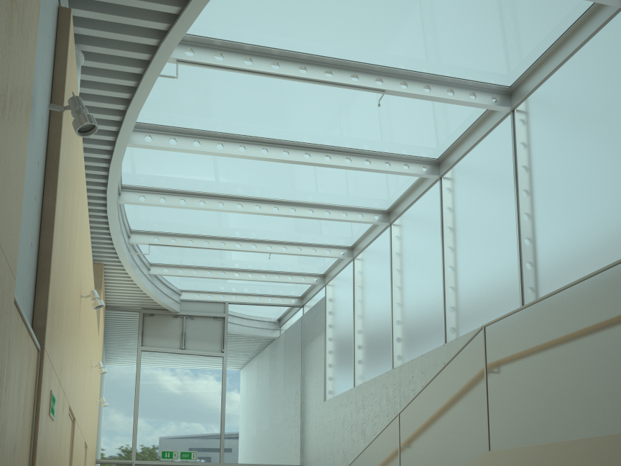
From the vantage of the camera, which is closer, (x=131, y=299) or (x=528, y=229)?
(x=528, y=229)

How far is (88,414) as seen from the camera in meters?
8.34

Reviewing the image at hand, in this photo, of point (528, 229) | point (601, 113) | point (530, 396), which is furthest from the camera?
point (528, 229)

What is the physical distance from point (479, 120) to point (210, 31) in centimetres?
369

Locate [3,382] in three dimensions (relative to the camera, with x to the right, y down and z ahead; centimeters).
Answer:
(-108, 51, 208)

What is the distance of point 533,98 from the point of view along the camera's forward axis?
7.70 m

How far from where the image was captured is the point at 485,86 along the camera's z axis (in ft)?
26.2

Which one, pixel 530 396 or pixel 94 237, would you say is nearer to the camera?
pixel 530 396

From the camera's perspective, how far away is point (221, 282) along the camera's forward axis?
14.2m

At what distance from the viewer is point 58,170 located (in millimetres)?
3656

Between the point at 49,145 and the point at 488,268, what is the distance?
222 inches

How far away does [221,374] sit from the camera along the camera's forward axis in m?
14.2

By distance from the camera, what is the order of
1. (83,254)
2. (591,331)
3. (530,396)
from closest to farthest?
(591,331) → (530,396) → (83,254)

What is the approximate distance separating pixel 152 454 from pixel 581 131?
415 inches

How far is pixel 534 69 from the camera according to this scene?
774 centimetres

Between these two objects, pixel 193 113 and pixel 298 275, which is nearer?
pixel 193 113

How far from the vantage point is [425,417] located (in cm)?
549

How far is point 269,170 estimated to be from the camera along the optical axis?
9.54m

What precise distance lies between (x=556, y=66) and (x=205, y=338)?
9.69 m

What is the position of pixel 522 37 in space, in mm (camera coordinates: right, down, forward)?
(2217, -1954, 7262)

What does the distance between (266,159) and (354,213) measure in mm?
2614

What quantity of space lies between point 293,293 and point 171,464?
16.7 ft

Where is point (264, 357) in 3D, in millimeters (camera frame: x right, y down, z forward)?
(-1110, 2957, 14656)
